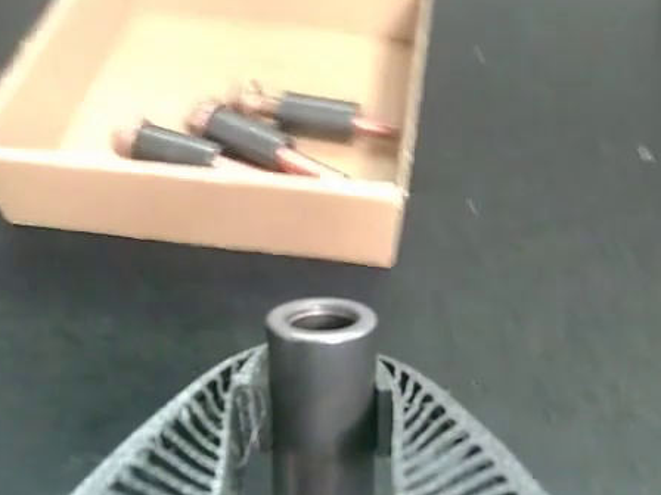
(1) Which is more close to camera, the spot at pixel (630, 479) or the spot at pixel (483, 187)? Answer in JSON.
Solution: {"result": "spot at pixel (630, 479)"}
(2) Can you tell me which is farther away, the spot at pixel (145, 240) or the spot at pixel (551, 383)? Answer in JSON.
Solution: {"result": "spot at pixel (145, 240)"}
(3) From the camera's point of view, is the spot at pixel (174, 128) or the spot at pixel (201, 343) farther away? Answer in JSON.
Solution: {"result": "spot at pixel (174, 128)"}
